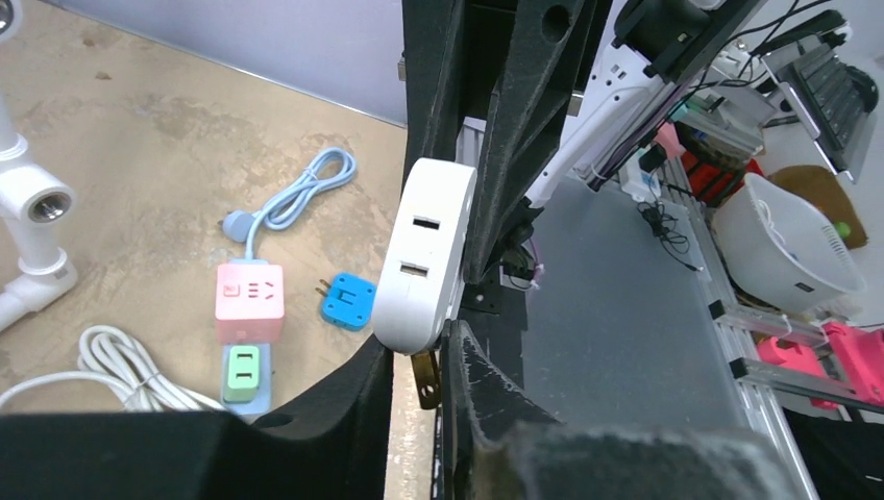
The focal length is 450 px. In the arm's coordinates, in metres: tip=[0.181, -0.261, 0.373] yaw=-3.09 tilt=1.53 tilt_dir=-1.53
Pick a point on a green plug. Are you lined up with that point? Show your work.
Green plug: pixel (244, 361)
Spot straight below the gripper: (424, 327)
Error right in the picture ≈ -0.083 m
Error up in the picture ≈ 0.099 m (measured parallel to the ground, though from here the point appears below the landing spot)
Picture right, in the arm's axes = (cos(yaw), sin(yaw)) = (cos(-3.09), sin(-3.09)) = (-0.999, -0.052)
Picture up, in the arm's axes = (-sin(yaw), cos(yaw)) = (0.052, -0.999)
Move = error right * picture right + error up * picture up = -0.083 * (-0.999, -0.052) + 0.099 * (0.052, -0.999) = (0.088, -0.095) m
Target = tip + move = (0.181, -0.261) + (0.088, -0.095) = (0.269, -0.356) m
Length of the move = sqrt(0.088^2 + (-0.095)^2) = 0.129 m
Lined up (within 0.02 m)? 0.129 >= 0.02, so no
